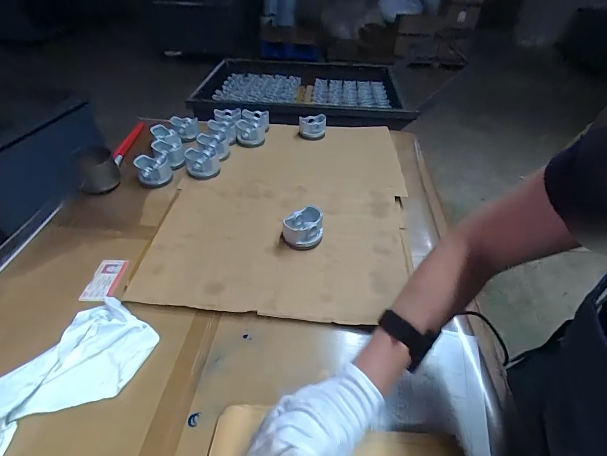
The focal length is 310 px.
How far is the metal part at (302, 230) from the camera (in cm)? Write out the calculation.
Edges: (307, 205), (307, 250)
Actual size ≈ 8.7 cm
Size in pixels = 250 - 205 = 45 px
Distance from the camera = focal length × actual size / size in pixels = 310 × 8.7 / 45 = 59.9 cm
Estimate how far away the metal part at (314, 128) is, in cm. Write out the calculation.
Edges: (298, 127), (326, 127)
Actual size ≈ 8.2 cm
Size in pixels = 326 - 298 = 28 px
Distance from the camera = focal length × actual size / size in pixels = 310 × 8.2 / 28 = 90.8 cm
